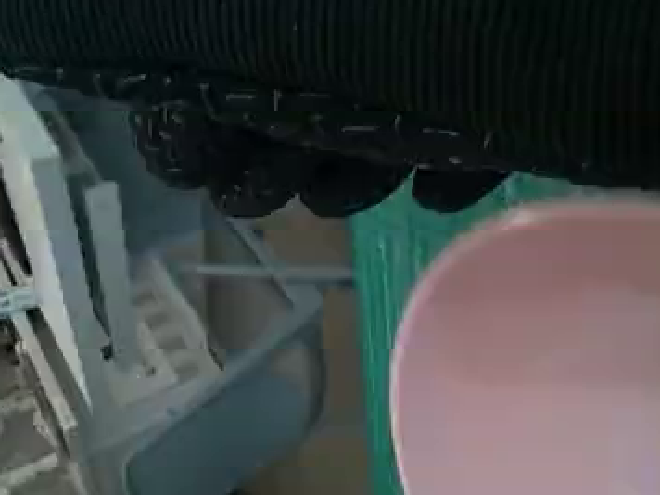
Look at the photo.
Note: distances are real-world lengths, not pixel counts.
| distance the spot at (631,469) to the spot at (633,486) | 0.2 inches |
| the bowl at pixel (646,475) ↔ the spot at (523,488) distance | 1.2 inches |
| the bowl at pixel (646,475) depth estimate | 7.2 inches |
